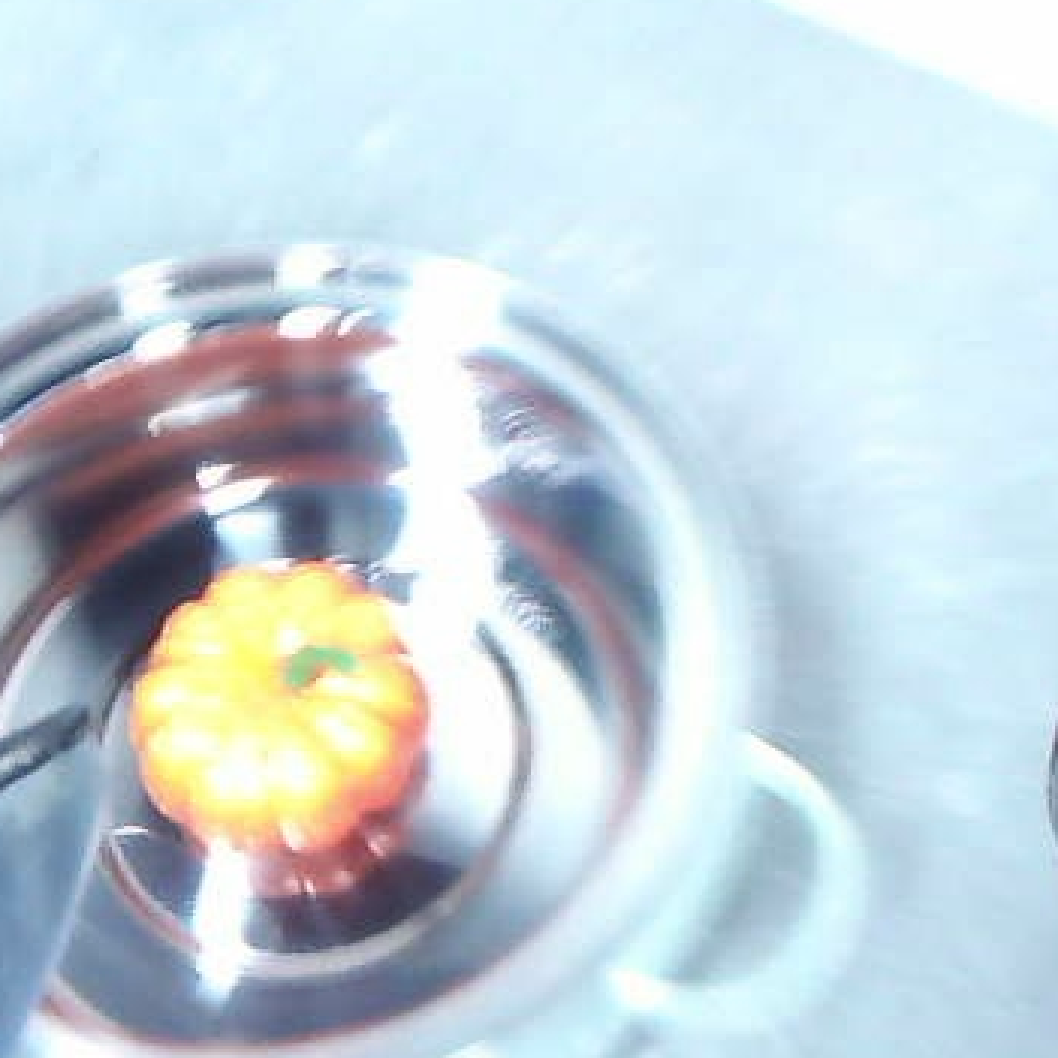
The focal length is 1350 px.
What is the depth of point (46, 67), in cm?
60.8
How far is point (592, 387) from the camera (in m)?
0.374
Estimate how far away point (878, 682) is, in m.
0.486
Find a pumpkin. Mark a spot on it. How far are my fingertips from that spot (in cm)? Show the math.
Where the fingertips would meet: pixel (580, 742), depth: about 13.4 cm
Pumpkin: pixel (278, 706), depth: about 35.3 cm
Ahead = object depth - fingertip depth = 35.3 - 13.4 = 21.9 cm
Right of the fingertips: about -7.9 cm
Down from the fingertips: about 3.3 cm
Total distance = sqrt(ahead^2 + right^2 + down^2) = sqrt(21.9^2 + (-7.9)^2 + 3.3^2) = 23.5 cm
